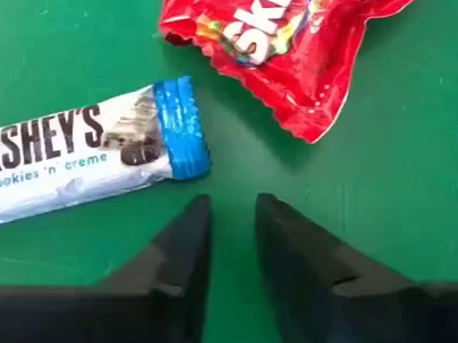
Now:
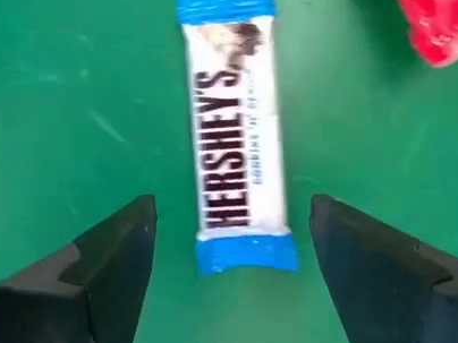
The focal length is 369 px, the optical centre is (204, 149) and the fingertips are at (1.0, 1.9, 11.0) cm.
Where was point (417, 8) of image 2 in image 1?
[272, 88]
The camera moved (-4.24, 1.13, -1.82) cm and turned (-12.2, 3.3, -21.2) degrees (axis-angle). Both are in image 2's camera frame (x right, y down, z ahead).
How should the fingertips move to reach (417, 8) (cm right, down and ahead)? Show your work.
In image 1: (272, 88)
Lens distortion: small
Corrected for the turn = (272, 88) rotated by (12.2, -3.3, 21.2) degrees = (286, 33)
Shift in x = 286 - 417 = -131 px
Pixels from centre = 286 - 204 = 82 px
Depth = (focal length * move right - pixels from centre * move ahead) / shift = (369 * (-4.24) - 82 * (-1.82)) / (-131) = (-1564.56 - (-149.24)) / (-131) = -1415.32 / (-131) = 10.8 cm
Right of the camera = (x - centre x) * depth / focal length = (417 - 204) * 10.8 / 369 = 6.2 cm
Down from the camera = (y - centre y) * depth / focal length = (8 - 149) * 10.8 / 369 = -4.1 cm
From the fingertips = (right, down, depth) - fingertips = (6.2, -4.1, 10.8) - (1.0, 1.9, 11.0) = (5.2, -6.0, -0.2) cm
If I closed now, would that point be between the fingertips? no
